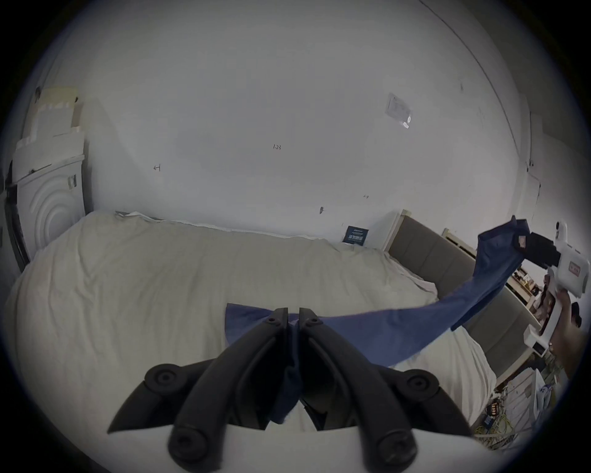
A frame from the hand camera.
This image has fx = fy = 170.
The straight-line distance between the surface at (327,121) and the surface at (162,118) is 886 mm.
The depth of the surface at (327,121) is 788 mm.
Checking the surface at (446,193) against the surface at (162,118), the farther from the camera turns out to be the surface at (446,193).
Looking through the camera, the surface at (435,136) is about 913 mm away.
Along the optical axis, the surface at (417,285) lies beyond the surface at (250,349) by 703 mm.
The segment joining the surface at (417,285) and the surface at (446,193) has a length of 1081 mm.
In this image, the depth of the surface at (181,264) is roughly 521 mm.
